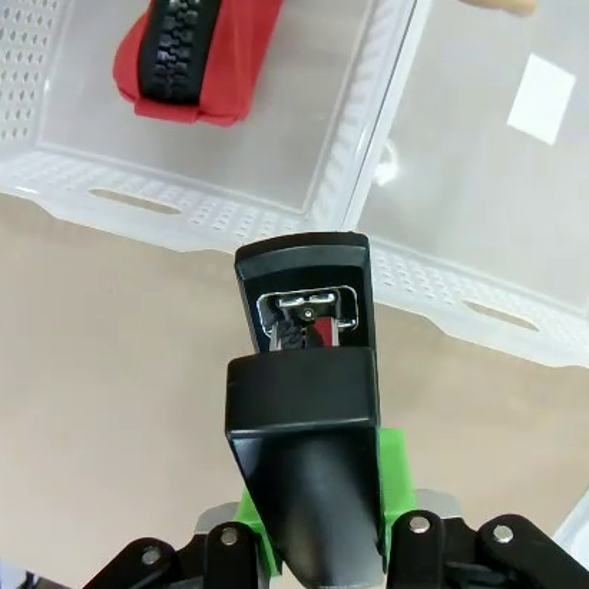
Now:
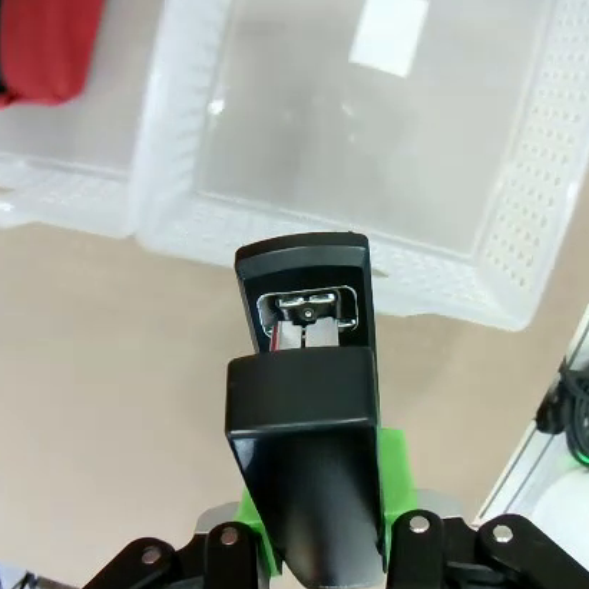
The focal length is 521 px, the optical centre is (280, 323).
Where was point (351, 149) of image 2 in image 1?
[498, 206]
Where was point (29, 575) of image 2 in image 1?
[29, 578]
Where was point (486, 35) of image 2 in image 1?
out of view
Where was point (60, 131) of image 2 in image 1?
[210, 151]
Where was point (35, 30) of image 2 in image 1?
[234, 45]
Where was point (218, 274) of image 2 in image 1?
hidden
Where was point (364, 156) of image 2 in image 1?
[508, 214]
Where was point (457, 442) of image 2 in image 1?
[541, 478]
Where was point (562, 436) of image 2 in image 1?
out of view
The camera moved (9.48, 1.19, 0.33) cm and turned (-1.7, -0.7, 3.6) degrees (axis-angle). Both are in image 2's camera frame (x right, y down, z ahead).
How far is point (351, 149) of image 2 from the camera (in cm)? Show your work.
Match in image 1: (498, 206)
Lens distortion: too large to triangulate
Depth by eye ≈ 30.0 cm
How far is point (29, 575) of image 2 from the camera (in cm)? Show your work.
Match in image 1: (29, 578)
Lens distortion: too large to triangulate
Depth by eye ≈ 160.3 cm
